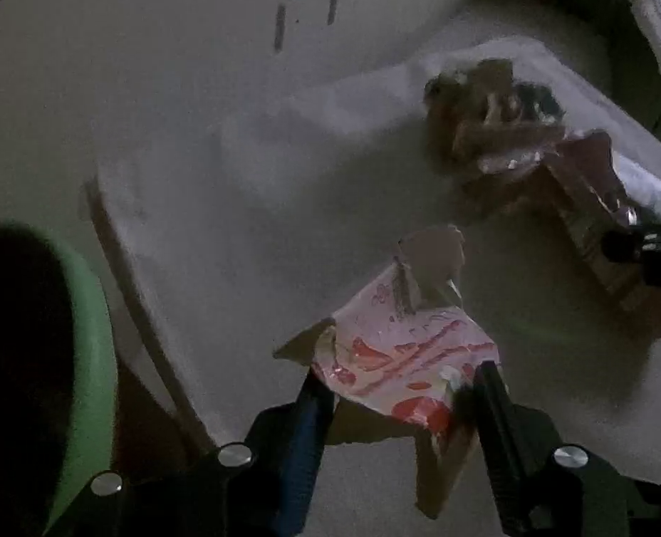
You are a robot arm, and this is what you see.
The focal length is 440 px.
Q: Work out how far the surface at (x=157, y=310) is from the camera's viewpoint. Report lengths in metres. Just the number.
A: 0.224
Q: The surface at (x=298, y=462) or the surface at (x=428, y=92), which one's closer?
A: surface at (x=298, y=462)
Q: I need to know: is the surface at (x=367, y=129) over 0.2 m from the camera? (yes/no)
A: Yes
Q: How far is the surface at (x=108, y=421) from where the picture was taken in metres? Just the number.
A: 0.161
Q: how far away is the surface at (x=337, y=434) from the camera in this shot
Report lengths in metres. Just the number.
A: 0.099
